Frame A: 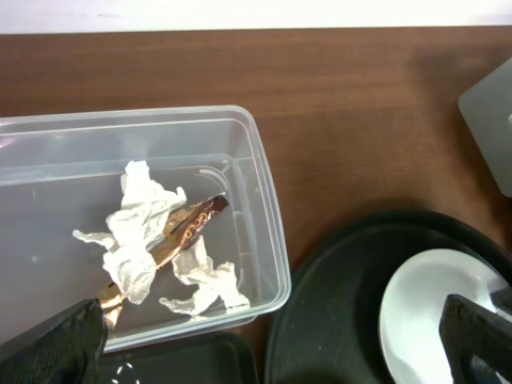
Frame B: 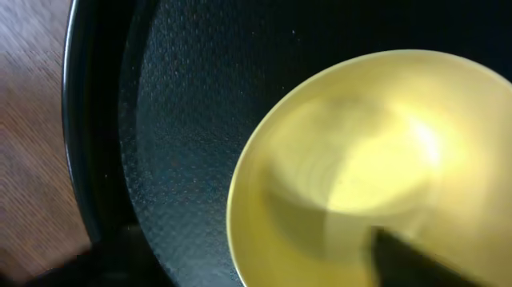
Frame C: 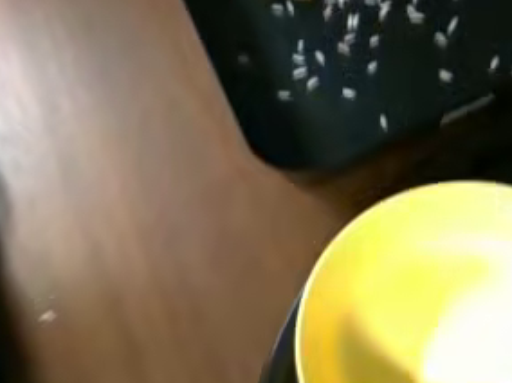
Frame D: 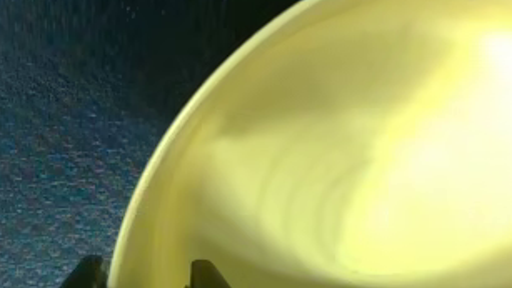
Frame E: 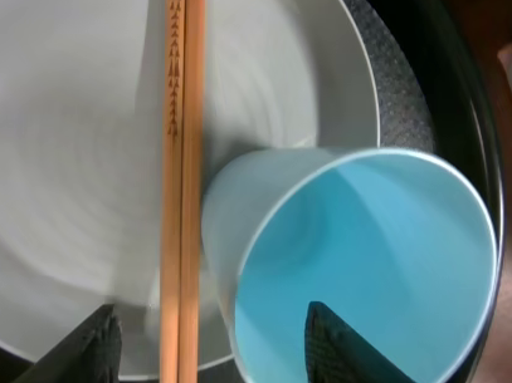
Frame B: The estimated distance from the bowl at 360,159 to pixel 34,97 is one hundred seventy-eight millimetres.
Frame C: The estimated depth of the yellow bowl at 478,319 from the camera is two hundred forty-five millimetres.
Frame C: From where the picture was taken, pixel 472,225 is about two hundred twenty-three millimetres away.
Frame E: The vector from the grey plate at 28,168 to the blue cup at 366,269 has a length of one hundred thirty-five millimetres.
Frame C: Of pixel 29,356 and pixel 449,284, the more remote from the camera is pixel 29,356.
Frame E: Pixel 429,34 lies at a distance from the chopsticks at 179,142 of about one hundred twenty-one millimetres.
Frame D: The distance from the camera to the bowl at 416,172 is one hundred nineteen millimetres.
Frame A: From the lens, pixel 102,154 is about three hundred sixty-five millimetres away.
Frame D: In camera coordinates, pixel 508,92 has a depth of one hundred sixteen millimetres.
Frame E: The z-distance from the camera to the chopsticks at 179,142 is one hundred fifty-six millimetres.
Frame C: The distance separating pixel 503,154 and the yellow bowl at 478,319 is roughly seventy-five millimetres.
